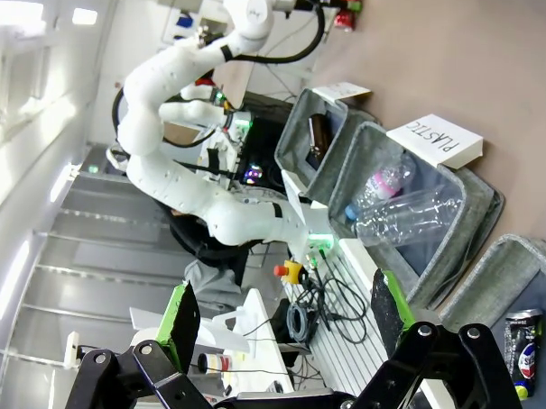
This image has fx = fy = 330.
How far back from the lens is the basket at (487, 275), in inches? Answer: Approximately 13in
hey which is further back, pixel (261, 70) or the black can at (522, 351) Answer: Pixel (261, 70)
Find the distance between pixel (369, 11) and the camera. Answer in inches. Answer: Approximately 29in
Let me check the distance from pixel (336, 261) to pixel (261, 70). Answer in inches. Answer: Approximately 73in
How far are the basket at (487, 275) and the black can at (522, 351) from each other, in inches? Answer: Approximately 4in
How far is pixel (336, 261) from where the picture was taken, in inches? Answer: Approximately 38in
